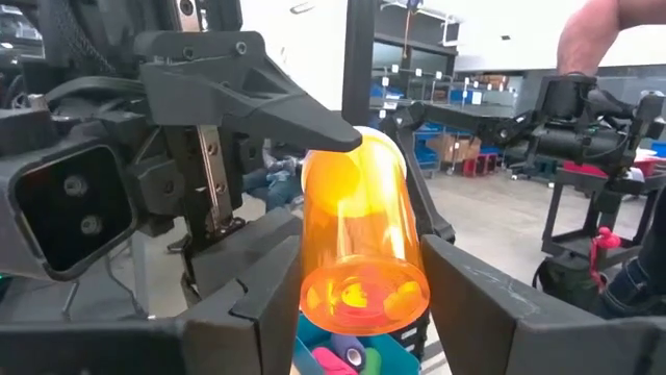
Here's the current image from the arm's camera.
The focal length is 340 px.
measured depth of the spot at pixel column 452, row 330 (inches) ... 3.3
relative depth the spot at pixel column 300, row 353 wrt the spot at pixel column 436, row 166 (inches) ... -214.3
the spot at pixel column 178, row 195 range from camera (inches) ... 6.2
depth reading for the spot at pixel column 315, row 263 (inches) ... 4.1
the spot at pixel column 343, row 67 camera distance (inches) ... 19.9
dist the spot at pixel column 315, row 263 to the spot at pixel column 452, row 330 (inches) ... 1.7
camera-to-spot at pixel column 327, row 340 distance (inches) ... 22.2
